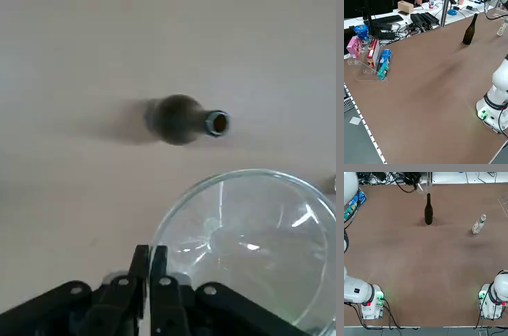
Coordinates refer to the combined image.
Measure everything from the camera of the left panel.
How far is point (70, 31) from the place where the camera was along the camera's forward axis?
0.504 metres

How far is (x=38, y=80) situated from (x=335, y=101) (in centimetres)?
66.2

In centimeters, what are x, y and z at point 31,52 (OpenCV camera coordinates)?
(-25.0, -21.3, 49.7)

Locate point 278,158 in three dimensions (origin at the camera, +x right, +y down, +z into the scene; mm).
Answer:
(263, -24, 647)

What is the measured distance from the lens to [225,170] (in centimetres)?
62.3

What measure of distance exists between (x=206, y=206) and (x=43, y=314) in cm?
9.6

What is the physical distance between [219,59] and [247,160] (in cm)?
23.1

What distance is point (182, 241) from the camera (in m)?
0.153

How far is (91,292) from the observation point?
0.108 meters

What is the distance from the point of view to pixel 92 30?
51.2 cm

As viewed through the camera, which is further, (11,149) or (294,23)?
(294,23)

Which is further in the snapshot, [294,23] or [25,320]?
[294,23]

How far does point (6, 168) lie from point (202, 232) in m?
0.496

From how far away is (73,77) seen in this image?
0.520 meters

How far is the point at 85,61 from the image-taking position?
519 millimetres

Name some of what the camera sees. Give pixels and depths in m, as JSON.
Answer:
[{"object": "funnel", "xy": [260, 244], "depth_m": 0.166}]

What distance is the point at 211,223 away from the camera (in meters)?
0.159

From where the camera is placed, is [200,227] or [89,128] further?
[89,128]
